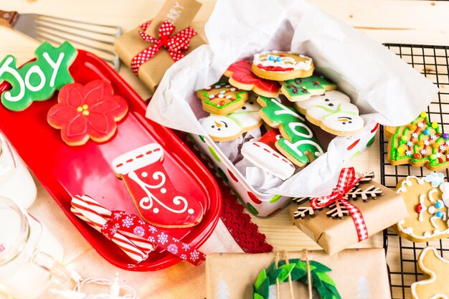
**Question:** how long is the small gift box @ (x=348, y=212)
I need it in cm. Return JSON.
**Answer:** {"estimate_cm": 10.0}

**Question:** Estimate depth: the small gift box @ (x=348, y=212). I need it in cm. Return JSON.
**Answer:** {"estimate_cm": 69.8}

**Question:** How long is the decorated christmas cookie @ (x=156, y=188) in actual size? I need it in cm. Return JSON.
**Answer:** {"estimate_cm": 9.1}

